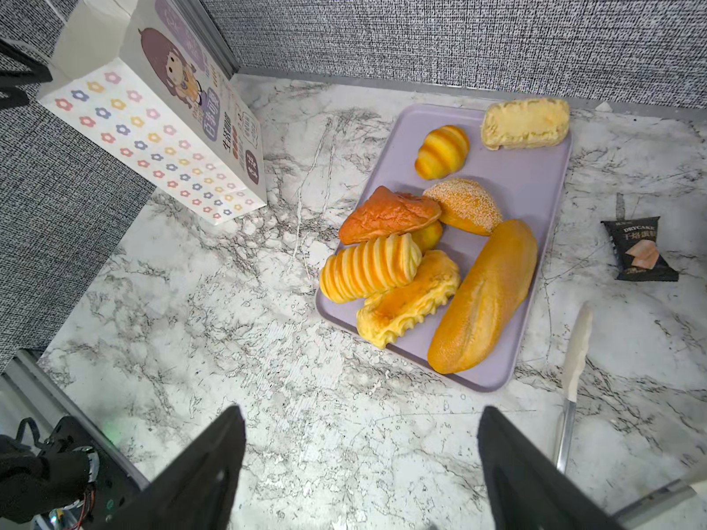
How far does the camera sit from the spot at (x=444, y=225)? No need to be exact.
43 cm
How far does the camera sit from the spot at (x=372, y=215)? No need to be exact.
39 cm
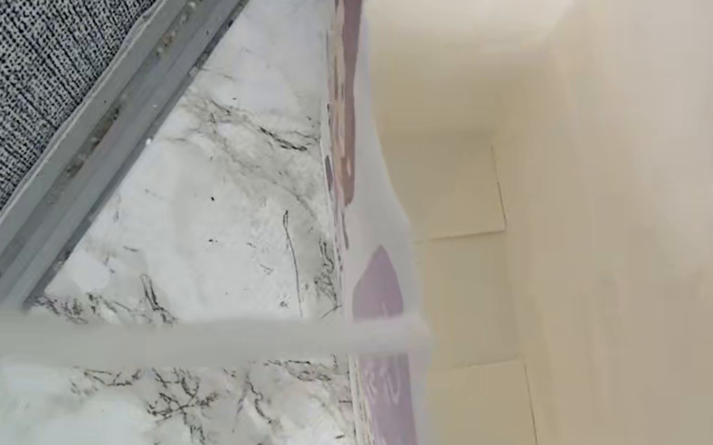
How far does the camera sit from the spot at (x=252, y=416)? No need to be exact.
34 cm
How far does the camera sit from the spot at (x=119, y=133)? No need to be exact.
39 cm
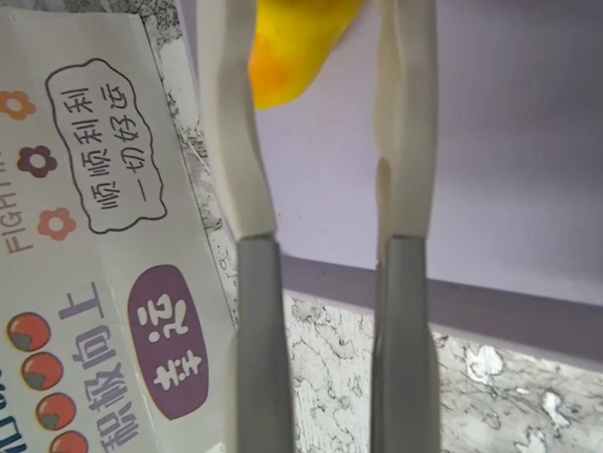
How far does the camera sit from the spot at (x=168, y=277)? No need to be exact.
23 cm
How far does the camera sit from the spot at (x=0, y=301)? No need to be exact.
19 cm
